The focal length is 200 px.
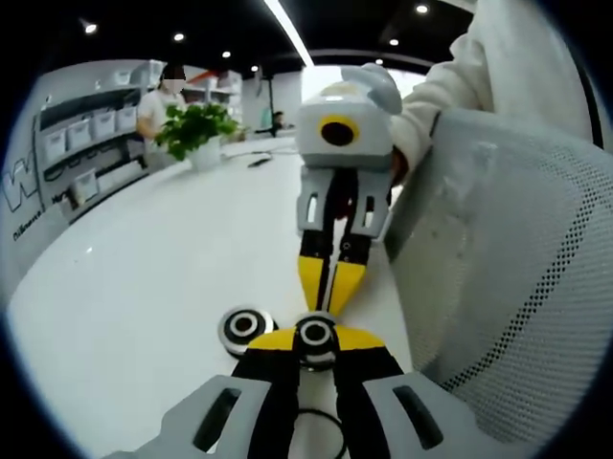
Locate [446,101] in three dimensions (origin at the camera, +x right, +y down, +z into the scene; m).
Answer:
(0.191, -0.189, 0.196)

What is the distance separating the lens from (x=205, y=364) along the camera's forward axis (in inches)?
4.45

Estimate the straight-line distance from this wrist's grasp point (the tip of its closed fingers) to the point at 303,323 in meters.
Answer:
0.017

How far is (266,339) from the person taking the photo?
8.8cm

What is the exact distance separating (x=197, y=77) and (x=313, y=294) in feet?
12.941

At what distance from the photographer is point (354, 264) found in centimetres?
14.2

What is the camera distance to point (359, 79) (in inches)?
4.43

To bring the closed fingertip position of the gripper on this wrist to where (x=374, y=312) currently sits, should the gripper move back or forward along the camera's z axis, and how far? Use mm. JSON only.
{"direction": "forward", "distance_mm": 40}

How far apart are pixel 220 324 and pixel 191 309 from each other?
0.057 metres

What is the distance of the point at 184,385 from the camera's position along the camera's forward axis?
0.309 ft

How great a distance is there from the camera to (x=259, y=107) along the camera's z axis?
3.713 metres

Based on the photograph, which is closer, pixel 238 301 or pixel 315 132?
pixel 315 132

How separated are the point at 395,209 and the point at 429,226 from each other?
0.229ft

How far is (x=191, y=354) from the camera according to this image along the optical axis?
11.9cm

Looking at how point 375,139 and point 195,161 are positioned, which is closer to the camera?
point 375,139

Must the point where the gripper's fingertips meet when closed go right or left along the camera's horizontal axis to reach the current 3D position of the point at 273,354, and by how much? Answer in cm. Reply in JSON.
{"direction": "left", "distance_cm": 2.0}

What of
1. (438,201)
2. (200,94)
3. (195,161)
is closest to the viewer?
(438,201)

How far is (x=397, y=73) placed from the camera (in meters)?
3.360

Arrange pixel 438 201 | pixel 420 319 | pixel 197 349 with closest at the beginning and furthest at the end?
pixel 197 349
pixel 420 319
pixel 438 201

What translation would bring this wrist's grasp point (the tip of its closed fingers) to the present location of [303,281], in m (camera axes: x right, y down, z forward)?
(-0.010, -0.023, 0.035)

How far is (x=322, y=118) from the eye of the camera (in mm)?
117

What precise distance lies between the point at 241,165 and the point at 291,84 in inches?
172.90

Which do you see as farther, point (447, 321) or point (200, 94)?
point (200, 94)

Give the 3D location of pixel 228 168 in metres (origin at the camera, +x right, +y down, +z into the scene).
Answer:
(-0.305, -0.241, 0.672)

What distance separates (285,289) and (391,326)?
0.325 feet

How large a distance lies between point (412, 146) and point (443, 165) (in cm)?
4.3

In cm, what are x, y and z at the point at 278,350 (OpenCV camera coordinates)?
(-1.5, 5.2, 8.0)
